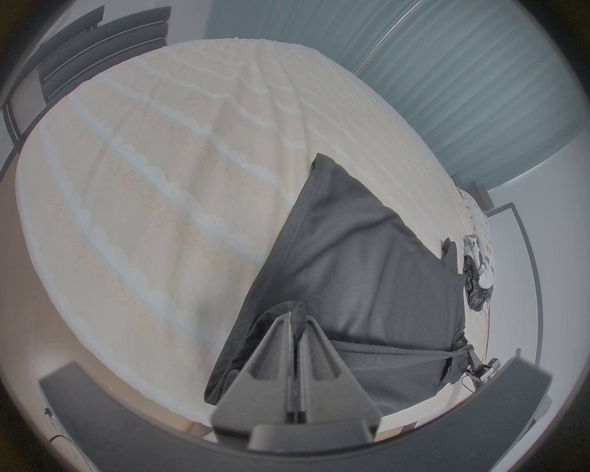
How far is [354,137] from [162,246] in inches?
14.42

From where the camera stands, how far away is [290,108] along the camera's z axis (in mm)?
226

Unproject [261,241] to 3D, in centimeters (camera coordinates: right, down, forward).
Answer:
(-3.0, 0.5, 14.3)

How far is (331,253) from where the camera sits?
15.9cm

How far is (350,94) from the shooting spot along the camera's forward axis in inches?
16.49

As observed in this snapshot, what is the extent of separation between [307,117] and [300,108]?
0.021 meters

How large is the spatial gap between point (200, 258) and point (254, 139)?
0.153 metres

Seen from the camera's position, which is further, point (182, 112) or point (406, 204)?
point (406, 204)

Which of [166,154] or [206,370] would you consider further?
[166,154]

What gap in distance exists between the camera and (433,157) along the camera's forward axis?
28.83 inches

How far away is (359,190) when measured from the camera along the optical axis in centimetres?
20.7

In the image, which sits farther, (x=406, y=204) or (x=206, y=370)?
(x=406, y=204)

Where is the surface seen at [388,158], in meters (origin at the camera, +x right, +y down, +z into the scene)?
(0.229, -0.189, 0.331)

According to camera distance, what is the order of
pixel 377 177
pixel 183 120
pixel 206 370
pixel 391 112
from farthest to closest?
pixel 391 112, pixel 377 177, pixel 183 120, pixel 206 370

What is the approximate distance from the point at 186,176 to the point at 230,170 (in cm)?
4.4

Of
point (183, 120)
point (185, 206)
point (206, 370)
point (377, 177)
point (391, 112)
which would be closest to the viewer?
point (206, 370)

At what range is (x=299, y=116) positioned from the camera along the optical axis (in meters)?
0.224

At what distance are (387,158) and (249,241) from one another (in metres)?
0.378

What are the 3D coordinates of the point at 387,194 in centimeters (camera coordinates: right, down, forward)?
(17.5, -7.9, 26.9)

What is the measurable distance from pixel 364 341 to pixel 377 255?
0.105m

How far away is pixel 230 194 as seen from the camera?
0.144m

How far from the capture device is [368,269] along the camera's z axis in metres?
0.176

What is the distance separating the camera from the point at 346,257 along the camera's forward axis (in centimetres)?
16.7
